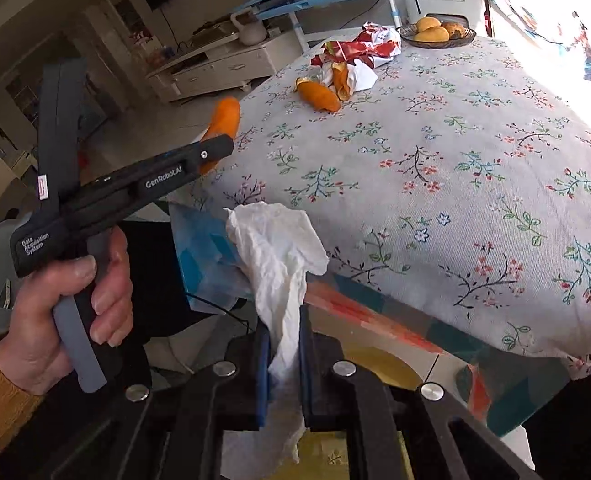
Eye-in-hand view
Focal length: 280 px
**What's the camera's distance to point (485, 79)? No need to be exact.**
I'd say 24 cm.

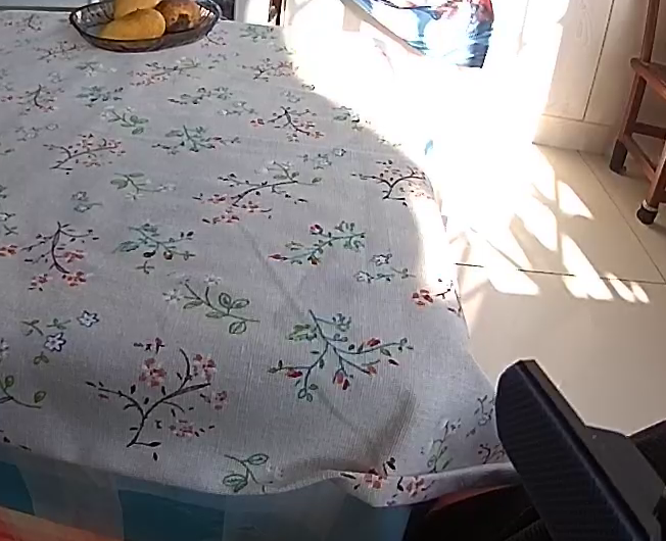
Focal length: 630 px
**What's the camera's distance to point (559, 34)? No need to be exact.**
I'd say 135 cm.

